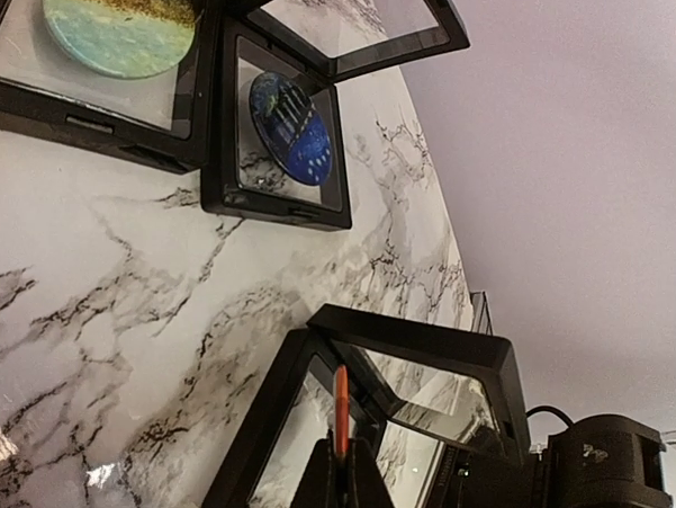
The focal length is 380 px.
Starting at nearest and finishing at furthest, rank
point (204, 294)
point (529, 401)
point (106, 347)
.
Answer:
point (106, 347)
point (204, 294)
point (529, 401)

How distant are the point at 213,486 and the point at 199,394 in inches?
1.08

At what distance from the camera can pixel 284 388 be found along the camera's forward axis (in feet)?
0.363

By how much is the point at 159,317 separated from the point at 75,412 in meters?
0.032

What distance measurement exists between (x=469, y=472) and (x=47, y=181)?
0.275 meters

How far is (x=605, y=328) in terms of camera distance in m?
0.352

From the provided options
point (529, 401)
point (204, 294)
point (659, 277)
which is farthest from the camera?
point (529, 401)

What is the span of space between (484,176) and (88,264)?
1.136 feet

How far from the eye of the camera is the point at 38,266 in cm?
6.3

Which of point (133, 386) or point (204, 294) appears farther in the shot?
point (204, 294)

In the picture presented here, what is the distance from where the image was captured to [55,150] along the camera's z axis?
68 millimetres

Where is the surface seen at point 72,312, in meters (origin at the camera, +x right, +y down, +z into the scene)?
(-0.058, 0.013, 0.068)

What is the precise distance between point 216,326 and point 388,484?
0.133 meters

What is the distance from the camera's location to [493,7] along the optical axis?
0.268 meters

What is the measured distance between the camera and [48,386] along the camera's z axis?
60 mm

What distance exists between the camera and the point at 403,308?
0.700ft

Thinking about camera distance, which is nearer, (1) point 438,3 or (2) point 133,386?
(2) point 133,386

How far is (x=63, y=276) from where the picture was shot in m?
0.068

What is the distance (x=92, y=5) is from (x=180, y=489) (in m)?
0.121

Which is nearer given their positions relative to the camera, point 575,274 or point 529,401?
point 575,274

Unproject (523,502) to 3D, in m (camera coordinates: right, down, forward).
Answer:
(0.119, 0.160, 0.188)

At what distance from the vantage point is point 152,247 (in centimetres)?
8.9

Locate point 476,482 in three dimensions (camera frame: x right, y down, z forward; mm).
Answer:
(93, 153, 212)
